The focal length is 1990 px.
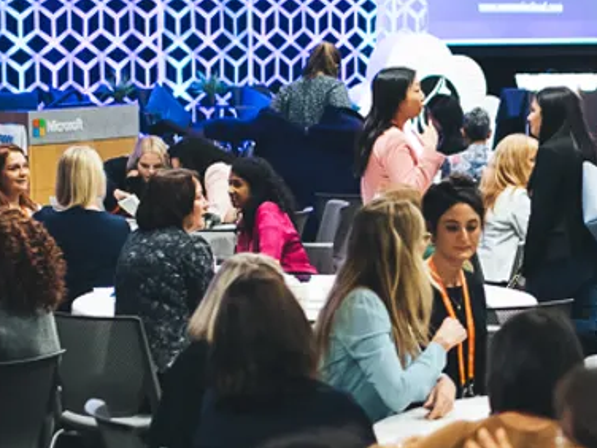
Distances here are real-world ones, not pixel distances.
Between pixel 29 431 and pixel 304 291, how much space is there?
2.04 meters

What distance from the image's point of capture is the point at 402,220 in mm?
5433

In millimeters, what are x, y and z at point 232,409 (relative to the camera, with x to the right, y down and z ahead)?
(-146, 410, 4400)

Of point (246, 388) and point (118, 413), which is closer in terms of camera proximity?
point (246, 388)

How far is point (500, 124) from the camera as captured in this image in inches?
673

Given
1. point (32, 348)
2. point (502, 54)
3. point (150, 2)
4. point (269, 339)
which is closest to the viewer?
point (269, 339)

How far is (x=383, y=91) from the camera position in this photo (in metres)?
9.18

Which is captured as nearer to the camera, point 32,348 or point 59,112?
point 32,348

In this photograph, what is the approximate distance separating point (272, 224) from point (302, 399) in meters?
3.75

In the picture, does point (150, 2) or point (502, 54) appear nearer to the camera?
point (150, 2)

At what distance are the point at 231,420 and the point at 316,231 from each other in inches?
241

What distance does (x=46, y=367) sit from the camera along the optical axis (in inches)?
227

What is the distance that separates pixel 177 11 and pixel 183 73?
0.45 m

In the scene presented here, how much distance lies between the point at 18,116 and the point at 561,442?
8554 mm

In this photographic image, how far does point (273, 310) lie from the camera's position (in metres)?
4.26

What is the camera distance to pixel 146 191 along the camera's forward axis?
6668 mm

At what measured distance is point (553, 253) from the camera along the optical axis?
26.3 ft

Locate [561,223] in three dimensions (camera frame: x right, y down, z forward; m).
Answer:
(1.05, 0.00, 8.03)

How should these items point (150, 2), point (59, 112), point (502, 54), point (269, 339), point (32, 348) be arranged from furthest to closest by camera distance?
1. point (502, 54)
2. point (150, 2)
3. point (59, 112)
4. point (32, 348)
5. point (269, 339)

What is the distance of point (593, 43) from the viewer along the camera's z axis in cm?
1943

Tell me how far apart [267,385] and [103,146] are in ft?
26.4

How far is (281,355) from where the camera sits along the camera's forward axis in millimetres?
4292

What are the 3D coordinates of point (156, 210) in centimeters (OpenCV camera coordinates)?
(-48, -5, 671)
